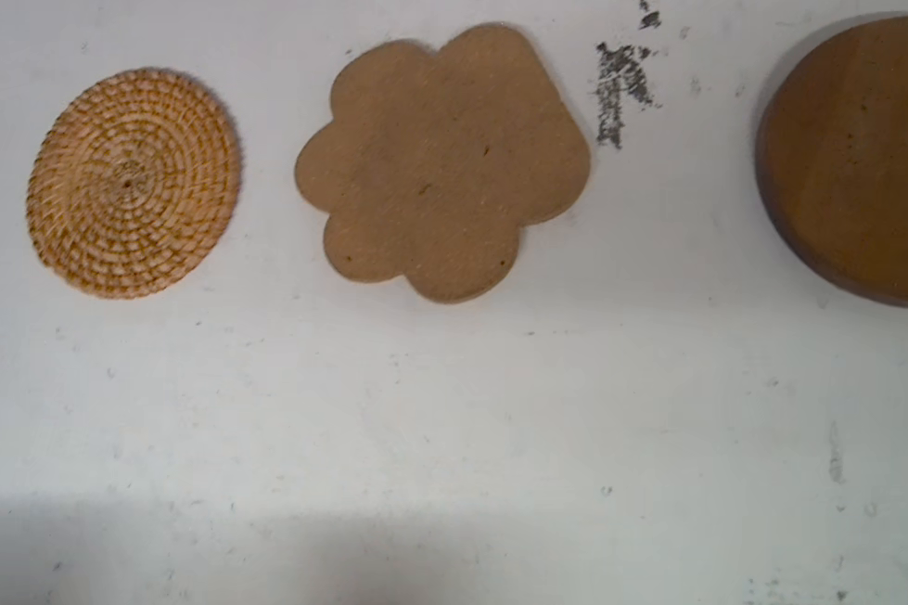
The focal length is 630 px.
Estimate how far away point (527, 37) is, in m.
0.29
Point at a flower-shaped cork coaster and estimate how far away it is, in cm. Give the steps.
Pixel: (451, 151)
Edges: (325, 228), (559, 96)
Apparent size = sqrt((559 - 325)**2 + (228 - 96)**2) = 269 px
Physical size ~ 11.6 cm
Depth = focal length * physical size / apparent size = 630 * 11.6 / 269 = 27.2 cm
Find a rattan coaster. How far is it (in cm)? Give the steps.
Pixel: (135, 167)
Edges: (82, 289), (188, 77)
Apparent size = sqrt((188 - 82)**2 + (289 - 77)**2) = 237 px
Physical size ~ 10.7 cm
Depth = focal length * physical size / apparent size = 630 * 10.7 / 237 = 28.4 cm
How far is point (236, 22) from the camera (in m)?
0.31
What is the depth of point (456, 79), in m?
0.28
